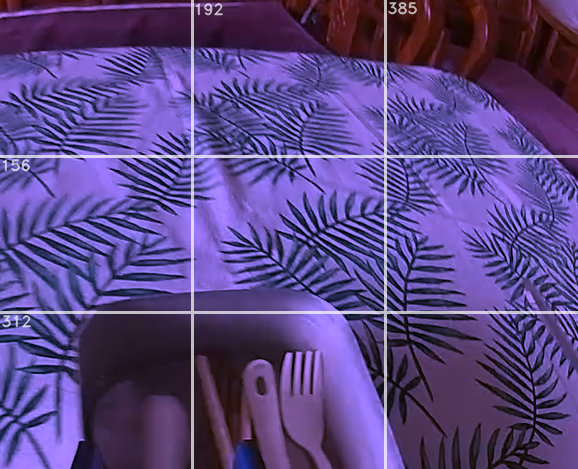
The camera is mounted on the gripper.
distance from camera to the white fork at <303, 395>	24.3 cm.
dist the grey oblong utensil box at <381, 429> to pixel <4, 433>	17.2 cm.
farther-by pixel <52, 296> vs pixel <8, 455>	7.6 cm.
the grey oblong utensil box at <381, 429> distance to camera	20.0 cm.
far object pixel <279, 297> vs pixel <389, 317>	Pixel <389, 317>.
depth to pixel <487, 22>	80.5 cm.
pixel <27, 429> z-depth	20.7 cm.
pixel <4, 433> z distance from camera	20.1 cm.
